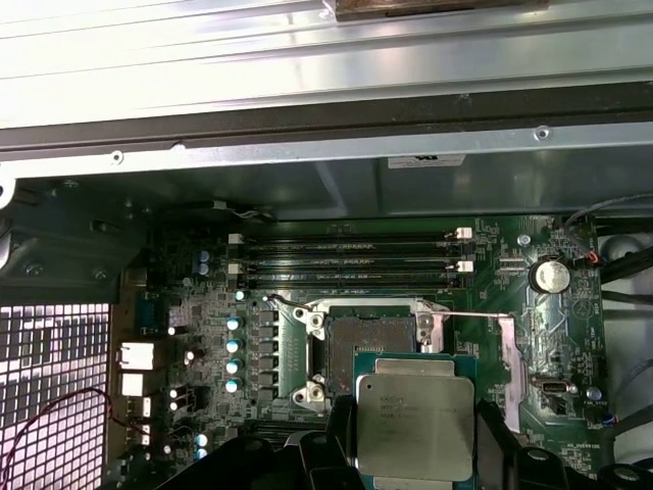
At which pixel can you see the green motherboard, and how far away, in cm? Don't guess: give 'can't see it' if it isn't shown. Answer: 205,307, 29 cm
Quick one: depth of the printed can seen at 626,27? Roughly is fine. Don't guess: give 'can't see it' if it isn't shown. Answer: can't see it
